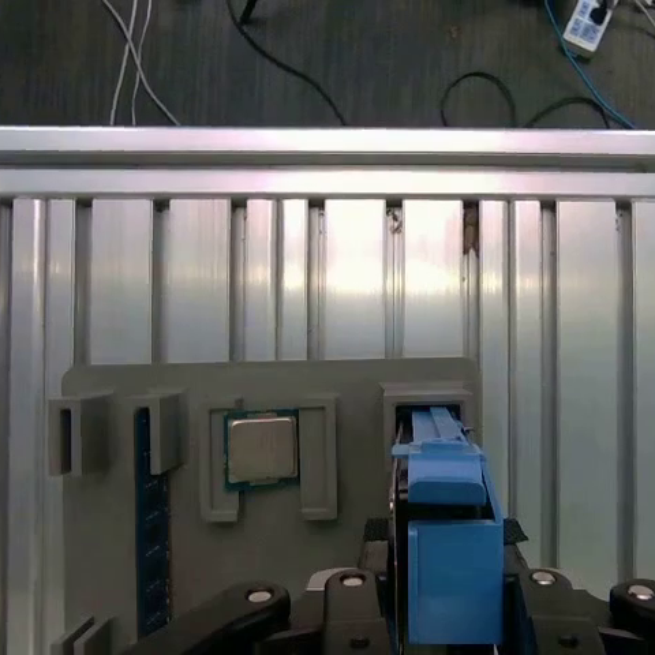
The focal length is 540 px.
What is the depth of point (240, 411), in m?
0.257
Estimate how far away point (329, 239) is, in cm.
27.9
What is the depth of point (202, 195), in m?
0.280
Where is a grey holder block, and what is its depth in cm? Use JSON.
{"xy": [75, 419], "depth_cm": 24.6}
